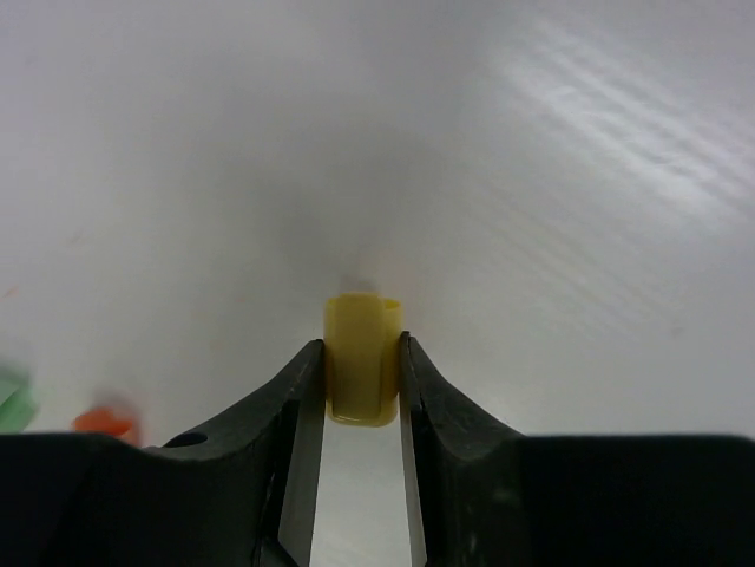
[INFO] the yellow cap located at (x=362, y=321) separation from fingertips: 1.7cm
